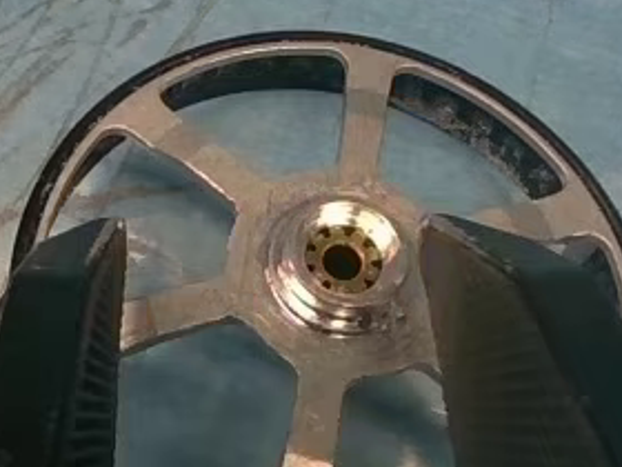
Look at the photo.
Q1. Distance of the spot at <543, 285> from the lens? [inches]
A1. 3.2 inches

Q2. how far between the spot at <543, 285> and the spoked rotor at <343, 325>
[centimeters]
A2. 4.2 centimeters

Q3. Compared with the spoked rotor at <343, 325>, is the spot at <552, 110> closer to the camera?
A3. No

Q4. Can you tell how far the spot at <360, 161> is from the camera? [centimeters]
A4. 12.8 centimeters

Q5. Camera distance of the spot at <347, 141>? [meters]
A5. 0.130 meters

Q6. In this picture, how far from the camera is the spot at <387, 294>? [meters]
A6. 0.120 meters

